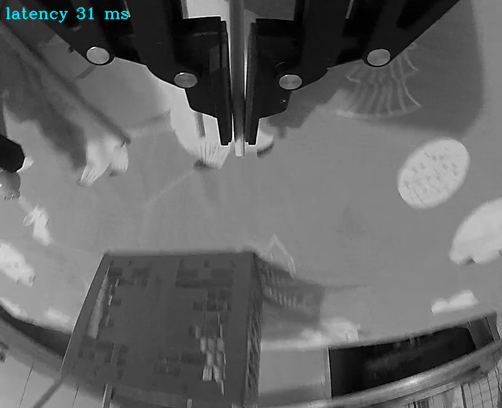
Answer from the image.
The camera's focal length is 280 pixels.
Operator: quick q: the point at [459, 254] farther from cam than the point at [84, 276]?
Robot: No.
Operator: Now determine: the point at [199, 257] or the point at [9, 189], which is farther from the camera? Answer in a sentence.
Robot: That would be the point at [199, 257].
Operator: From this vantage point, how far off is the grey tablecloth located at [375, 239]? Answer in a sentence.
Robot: The grey tablecloth located at [375, 239] sits about 0.217 meters away.
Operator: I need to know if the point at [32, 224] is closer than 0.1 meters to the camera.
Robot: No.
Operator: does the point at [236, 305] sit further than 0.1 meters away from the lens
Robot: Yes.
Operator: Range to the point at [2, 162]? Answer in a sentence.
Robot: It's roughly 0.117 meters from the lens.
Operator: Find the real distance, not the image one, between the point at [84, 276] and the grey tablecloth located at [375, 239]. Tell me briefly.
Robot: About 0.310 meters, straight-line.
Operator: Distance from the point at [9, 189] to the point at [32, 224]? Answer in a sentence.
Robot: It's about 0.140 meters.
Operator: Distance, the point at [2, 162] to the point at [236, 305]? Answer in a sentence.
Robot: It's about 0.187 meters.
